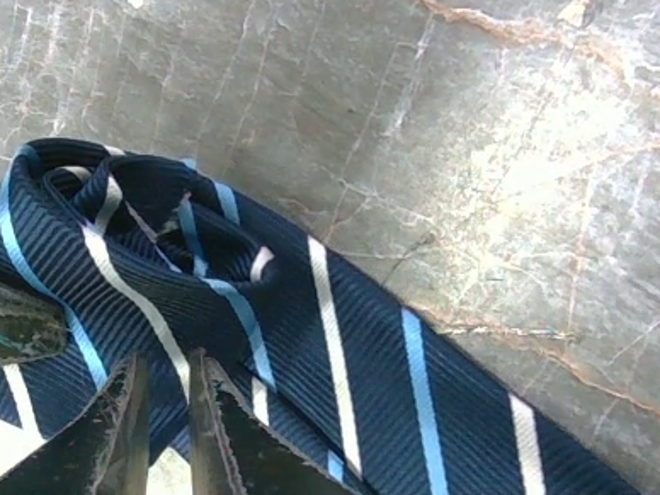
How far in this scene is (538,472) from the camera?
13.9 cm

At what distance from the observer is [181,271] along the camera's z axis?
155 mm

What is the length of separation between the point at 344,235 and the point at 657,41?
0.064 metres

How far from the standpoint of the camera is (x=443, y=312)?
0.151 m

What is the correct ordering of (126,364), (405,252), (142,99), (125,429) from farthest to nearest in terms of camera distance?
(142,99) → (405,252) → (126,364) → (125,429)

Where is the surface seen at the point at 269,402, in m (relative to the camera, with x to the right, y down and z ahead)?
(-0.014, 0.034, 0.162)

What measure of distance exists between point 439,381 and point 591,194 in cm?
4.3

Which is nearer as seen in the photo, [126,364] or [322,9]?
[126,364]

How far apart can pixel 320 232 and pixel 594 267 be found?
0.054 meters

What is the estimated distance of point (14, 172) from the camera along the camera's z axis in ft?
0.438

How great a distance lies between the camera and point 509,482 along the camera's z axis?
141mm

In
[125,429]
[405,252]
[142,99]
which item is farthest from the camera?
[142,99]

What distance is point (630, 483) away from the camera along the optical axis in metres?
0.135

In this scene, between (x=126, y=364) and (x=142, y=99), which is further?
(x=142, y=99)

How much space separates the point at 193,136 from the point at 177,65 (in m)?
0.019

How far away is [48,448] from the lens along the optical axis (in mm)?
91

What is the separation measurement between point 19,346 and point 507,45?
110 mm

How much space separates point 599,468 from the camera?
0.135m

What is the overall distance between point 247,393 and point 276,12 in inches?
3.37

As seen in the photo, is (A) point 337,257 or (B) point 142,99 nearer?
(A) point 337,257

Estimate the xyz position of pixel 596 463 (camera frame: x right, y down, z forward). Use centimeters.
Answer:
(4.5, 3.7, 13.6)

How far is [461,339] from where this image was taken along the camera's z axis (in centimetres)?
14.9

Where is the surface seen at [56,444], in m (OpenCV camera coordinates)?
(-0.036, 0.026, 0.092)
